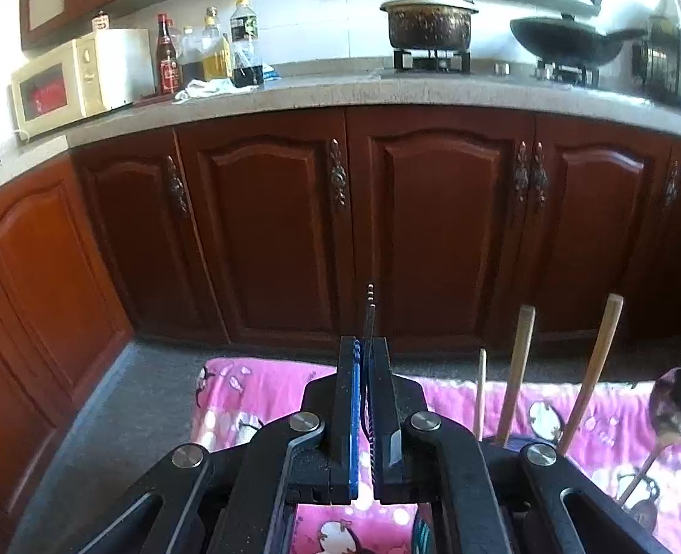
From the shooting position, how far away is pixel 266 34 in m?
1.08

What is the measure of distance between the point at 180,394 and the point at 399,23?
117.4cm

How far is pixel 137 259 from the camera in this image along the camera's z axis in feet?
3.20

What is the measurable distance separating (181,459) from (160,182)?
901 millimetres

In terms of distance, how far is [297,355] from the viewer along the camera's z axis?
1.09 m

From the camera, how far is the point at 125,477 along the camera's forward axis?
2.507 ft

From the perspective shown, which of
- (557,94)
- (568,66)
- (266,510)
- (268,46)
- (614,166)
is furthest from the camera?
(268,46)

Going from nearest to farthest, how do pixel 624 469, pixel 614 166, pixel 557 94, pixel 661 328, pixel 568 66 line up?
pixel 624 469 < pixel 557 94 < pixel 614 166 < pixel 568 66 < pixel 661 328

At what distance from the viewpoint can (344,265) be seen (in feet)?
2.94

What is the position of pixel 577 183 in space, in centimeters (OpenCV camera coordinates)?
(52.5, -20.3, 69.2)

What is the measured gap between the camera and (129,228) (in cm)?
91.6

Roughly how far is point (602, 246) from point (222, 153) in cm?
93.7

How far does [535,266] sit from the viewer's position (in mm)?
822

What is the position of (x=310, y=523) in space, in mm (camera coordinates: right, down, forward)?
(-27, 206, 263)

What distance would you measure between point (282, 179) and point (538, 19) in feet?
2.50

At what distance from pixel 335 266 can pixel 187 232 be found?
1.282ft

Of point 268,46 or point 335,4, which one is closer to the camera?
point 335,4

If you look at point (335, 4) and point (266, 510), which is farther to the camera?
point (335, 4)

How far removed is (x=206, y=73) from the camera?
2.966 feet

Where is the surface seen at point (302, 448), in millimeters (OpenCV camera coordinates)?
(-9, 38, 76)

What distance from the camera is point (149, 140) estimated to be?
76.7cm

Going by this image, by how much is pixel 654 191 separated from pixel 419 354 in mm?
788

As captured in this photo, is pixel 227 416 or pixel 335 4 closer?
pixel 227 416
